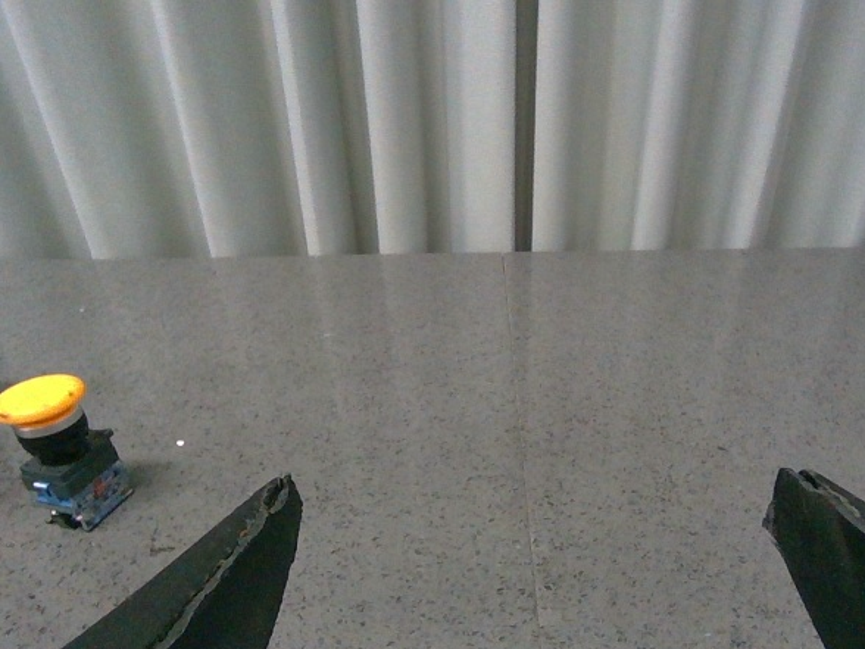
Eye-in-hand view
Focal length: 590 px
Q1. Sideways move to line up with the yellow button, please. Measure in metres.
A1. left by 0.212 m

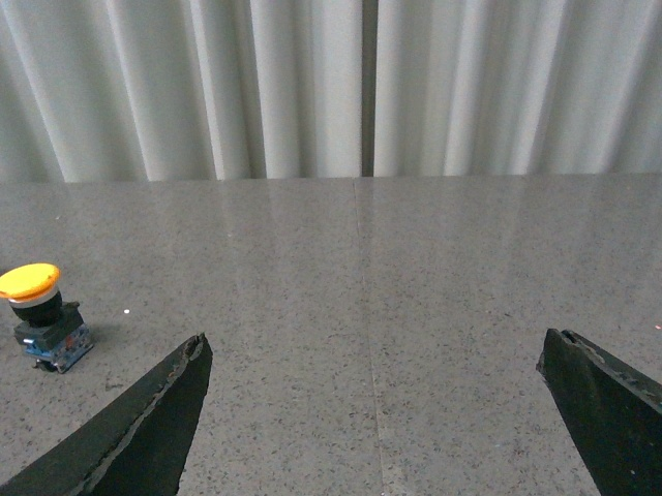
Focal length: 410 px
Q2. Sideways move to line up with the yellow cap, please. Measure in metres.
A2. left by 0.211 m

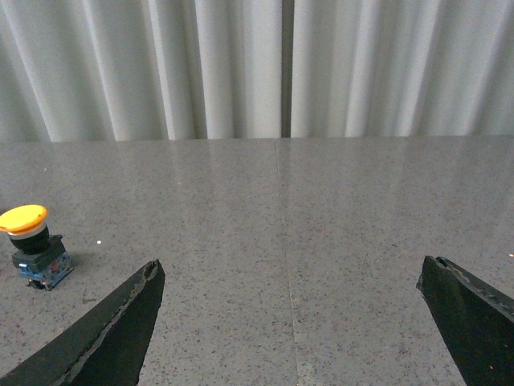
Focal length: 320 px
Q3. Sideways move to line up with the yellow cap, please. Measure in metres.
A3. left by 0.213 m

